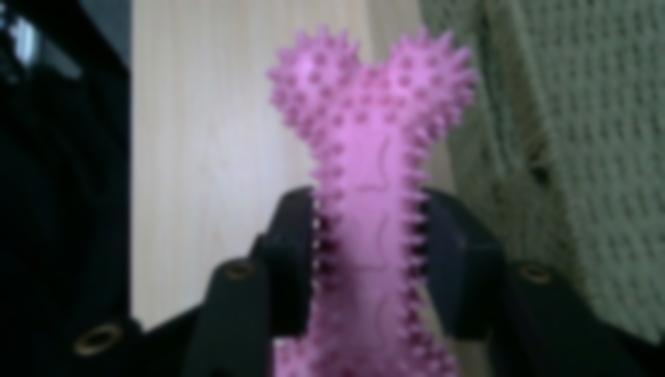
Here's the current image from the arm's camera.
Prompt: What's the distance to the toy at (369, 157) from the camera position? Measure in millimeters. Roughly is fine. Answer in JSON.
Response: {"value_mm": 77}

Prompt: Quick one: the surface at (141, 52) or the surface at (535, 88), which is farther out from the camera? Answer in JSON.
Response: {"value": "surface at (141, 52)"}

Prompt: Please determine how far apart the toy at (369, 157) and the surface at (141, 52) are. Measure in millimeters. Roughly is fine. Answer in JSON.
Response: {"value_mm": 298}

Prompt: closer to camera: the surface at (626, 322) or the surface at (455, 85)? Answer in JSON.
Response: {"value": "surface at (455, 85)"}

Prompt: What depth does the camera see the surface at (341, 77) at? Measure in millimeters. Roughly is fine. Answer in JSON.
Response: {"value_mm": 77}

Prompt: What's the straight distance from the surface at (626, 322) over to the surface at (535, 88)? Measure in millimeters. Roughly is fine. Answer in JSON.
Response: {"value_mm": 176}

